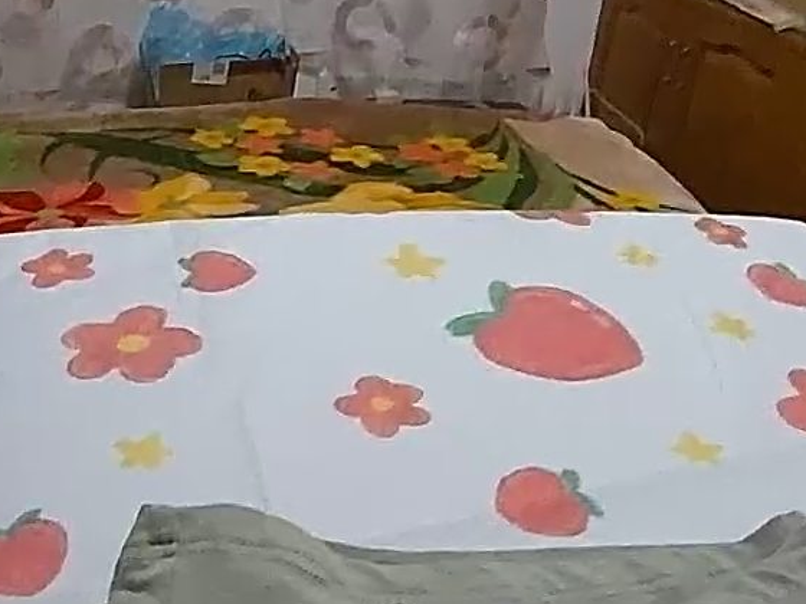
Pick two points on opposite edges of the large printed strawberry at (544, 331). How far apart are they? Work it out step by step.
Actual size ~ 7.8 cm
Edge pixels: (464, 314), (641, 352)
Size in the image = sqrt((641 - 464)**2 + (352 - 314)**2) = 181 px
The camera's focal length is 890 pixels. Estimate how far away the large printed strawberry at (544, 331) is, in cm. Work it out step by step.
Depth = focal length * actual size / size in the image = 890 * 7.8 / 181 = 38.4 cm
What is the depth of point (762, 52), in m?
1.675
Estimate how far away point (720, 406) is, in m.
0.356
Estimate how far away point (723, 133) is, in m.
1.832
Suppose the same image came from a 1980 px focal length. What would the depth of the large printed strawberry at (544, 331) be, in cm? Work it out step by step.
Depth = focal length * actual size / size in the image = 1980 * 7.8 / 181 = 85.3 cm
